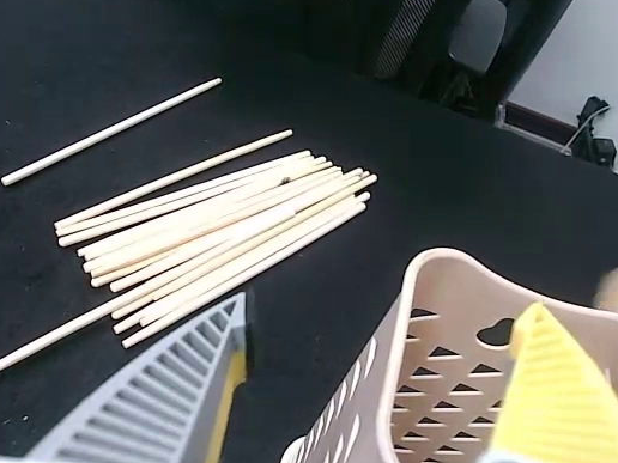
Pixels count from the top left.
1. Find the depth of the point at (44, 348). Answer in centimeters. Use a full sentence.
Seen from the camera, the point at (44, 348) lies at a depth of 29.5 cm.
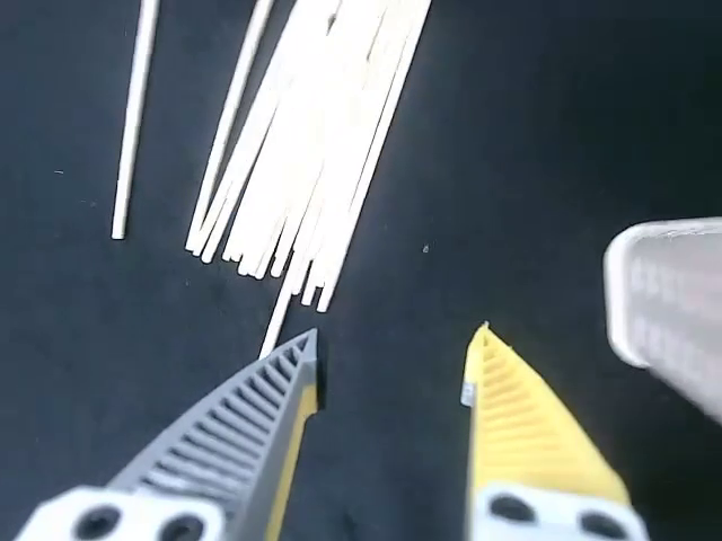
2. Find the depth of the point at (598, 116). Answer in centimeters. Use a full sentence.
Seen from the camera, the point at (598, 116) lies at a depth of 28.1 cm.
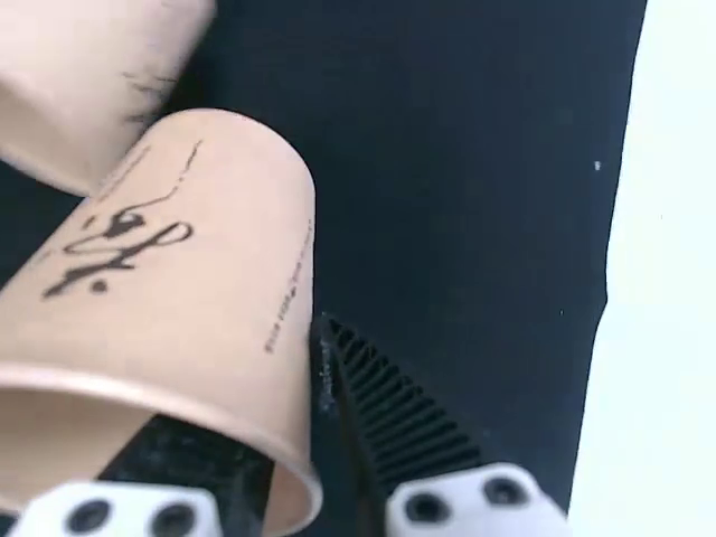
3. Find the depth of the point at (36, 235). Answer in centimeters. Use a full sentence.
Seen from the camera, the point at (36, 235) lies at a depth of 20.4 cm.
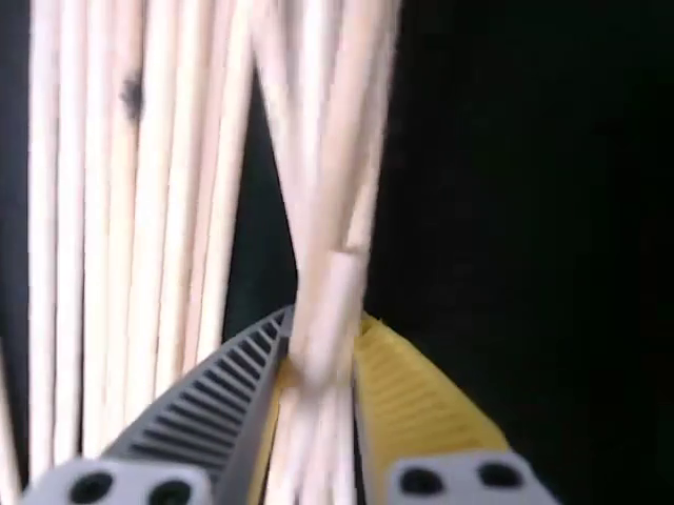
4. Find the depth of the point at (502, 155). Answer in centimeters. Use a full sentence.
Seen from the camera, the point at (502, 155) lies at a depth of 12.5 cm.
